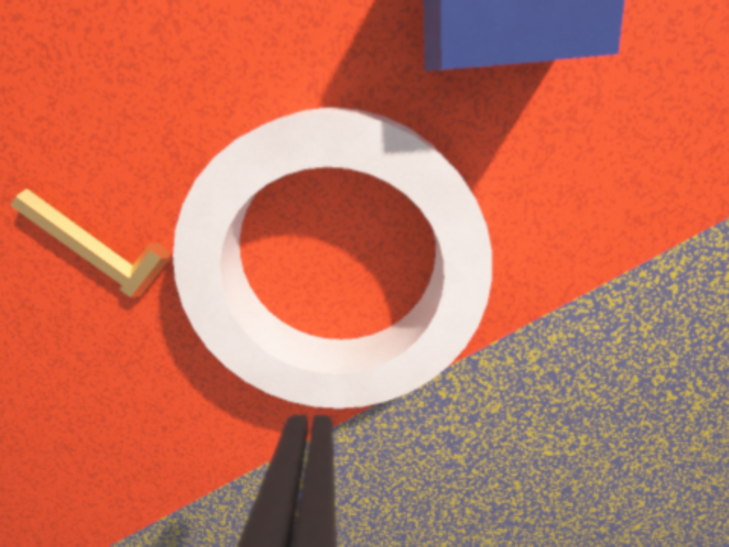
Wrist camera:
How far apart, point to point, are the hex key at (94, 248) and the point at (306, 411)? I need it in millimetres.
109 mm.
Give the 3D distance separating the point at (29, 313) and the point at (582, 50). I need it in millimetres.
219 mm.
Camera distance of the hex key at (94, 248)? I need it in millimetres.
174 mm.
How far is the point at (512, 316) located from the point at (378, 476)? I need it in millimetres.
102 mm.
